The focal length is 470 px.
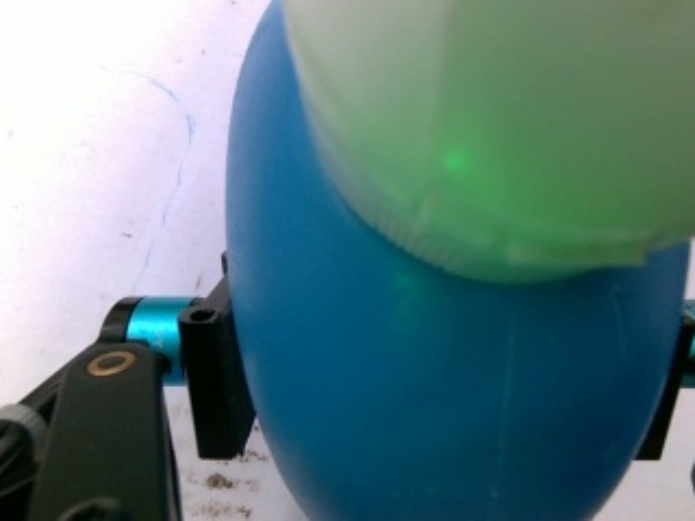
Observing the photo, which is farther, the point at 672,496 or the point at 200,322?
the point at 672,496

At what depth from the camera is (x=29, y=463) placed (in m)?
0.068

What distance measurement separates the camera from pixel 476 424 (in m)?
0.061

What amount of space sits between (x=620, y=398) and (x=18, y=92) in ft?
0.894

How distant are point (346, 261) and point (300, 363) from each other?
0.016 meters

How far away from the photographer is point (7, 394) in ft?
0.662

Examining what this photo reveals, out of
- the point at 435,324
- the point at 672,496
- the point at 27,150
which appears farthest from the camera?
the point at 27,150

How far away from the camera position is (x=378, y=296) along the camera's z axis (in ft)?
0.197

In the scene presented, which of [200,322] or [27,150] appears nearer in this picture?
[200,322]

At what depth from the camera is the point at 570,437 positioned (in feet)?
0.204

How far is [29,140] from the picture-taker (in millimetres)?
224

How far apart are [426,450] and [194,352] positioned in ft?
0.145

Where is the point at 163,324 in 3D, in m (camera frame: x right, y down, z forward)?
(-0.033, 0.012, 0.088)

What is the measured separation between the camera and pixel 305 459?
6.9 cm

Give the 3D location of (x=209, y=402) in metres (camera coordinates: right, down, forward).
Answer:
(-0.025, 0.026, 0.087)

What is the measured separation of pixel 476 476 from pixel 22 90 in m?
0.263

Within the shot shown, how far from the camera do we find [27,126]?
225 millimetres

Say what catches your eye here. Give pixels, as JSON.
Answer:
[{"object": "cap", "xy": [563, 120]}]
